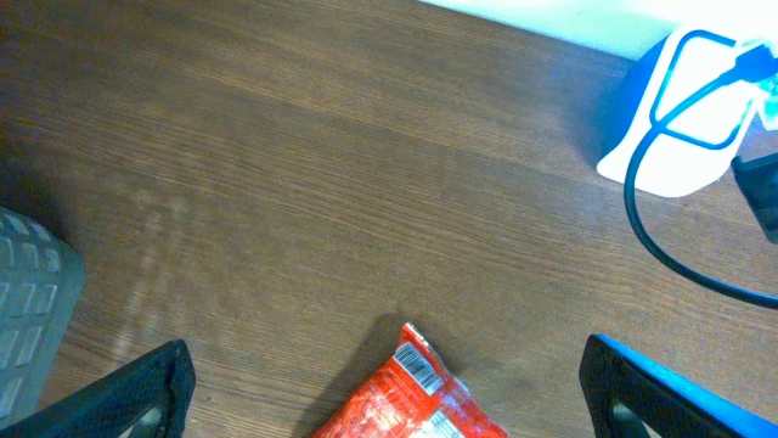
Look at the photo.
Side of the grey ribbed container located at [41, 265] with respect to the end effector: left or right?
Left.
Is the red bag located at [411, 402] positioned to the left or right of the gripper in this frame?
Right.
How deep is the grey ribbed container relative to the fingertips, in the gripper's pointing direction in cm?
17.0cm.
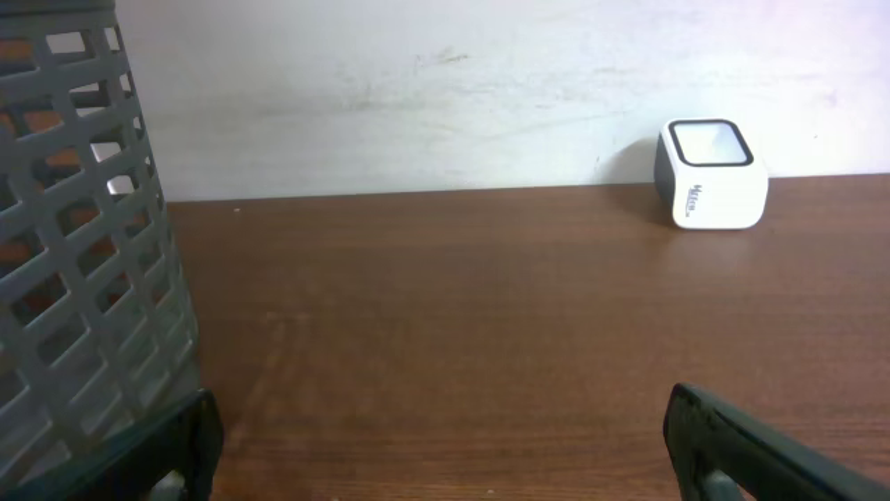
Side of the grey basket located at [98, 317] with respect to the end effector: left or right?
Left.
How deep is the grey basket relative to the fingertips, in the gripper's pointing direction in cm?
11.5cm.
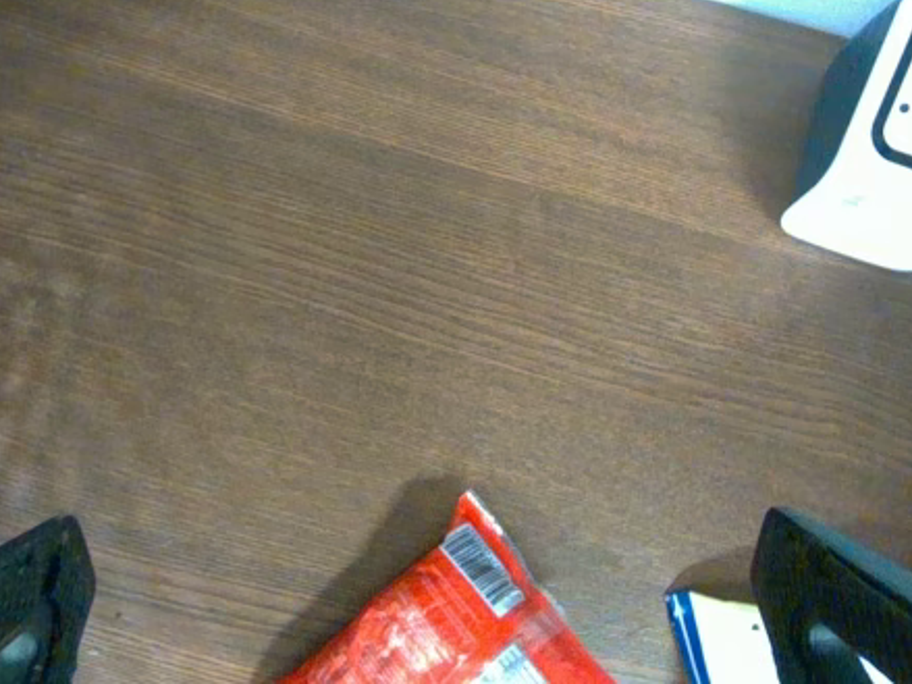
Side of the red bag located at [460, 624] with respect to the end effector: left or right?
Right.
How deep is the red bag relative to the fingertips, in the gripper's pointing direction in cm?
13.6cm.
